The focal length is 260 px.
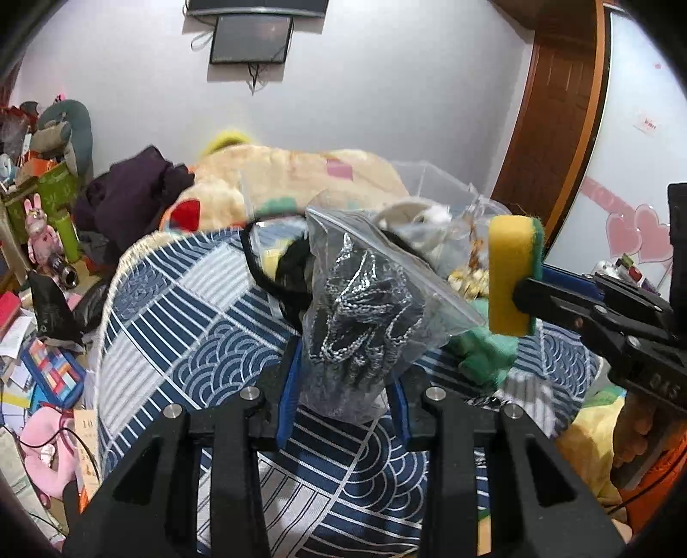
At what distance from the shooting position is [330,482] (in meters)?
0.124

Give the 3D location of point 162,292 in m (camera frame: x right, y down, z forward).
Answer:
(-0.178, 0.015, 0.214)

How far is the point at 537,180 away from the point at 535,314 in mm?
2217

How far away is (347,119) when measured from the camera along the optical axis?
1.387m

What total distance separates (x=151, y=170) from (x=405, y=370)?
2.267ft

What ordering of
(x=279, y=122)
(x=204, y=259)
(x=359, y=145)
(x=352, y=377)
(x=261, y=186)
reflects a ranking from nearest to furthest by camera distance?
1. (x=352, y=377)
2. (x=204, y=259)
3. (x=261, y=186)
4. (x=279, y=122)
5. (x=359, y=145)

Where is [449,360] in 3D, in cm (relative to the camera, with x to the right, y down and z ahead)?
(8.5, 6.7, 19.5)

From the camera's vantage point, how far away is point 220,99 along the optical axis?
1059mm

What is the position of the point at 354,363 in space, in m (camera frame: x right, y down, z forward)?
(0.003, 0.028, 0.084)

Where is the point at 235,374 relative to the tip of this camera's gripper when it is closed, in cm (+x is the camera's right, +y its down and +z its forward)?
(-7.9, 3.5, 3.9)

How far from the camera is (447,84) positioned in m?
1.368

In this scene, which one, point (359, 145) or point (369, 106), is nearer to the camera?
point (369, 106)

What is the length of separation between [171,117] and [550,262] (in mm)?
2202

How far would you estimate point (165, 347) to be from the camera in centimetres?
17.3

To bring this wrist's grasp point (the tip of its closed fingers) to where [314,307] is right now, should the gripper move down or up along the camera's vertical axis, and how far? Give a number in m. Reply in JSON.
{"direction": "up", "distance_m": 0.025}

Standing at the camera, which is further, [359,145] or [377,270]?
[359,145]

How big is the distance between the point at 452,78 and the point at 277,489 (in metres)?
2.109

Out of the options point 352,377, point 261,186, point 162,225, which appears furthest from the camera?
point 261,186

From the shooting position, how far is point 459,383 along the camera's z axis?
18.0 centimetres

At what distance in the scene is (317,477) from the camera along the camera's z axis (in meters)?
0.125

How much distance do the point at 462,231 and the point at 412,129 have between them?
66.34 inches

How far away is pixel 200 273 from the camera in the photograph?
0.783ft

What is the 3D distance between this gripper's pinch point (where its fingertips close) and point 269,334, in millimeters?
91

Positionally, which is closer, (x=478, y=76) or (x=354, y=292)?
(x=354, y=292)

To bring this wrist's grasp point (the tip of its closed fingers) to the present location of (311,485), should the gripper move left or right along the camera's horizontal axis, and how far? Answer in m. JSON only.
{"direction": "left", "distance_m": 0.020}

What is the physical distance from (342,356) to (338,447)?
3.97 inches

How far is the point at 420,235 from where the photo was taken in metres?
0.203
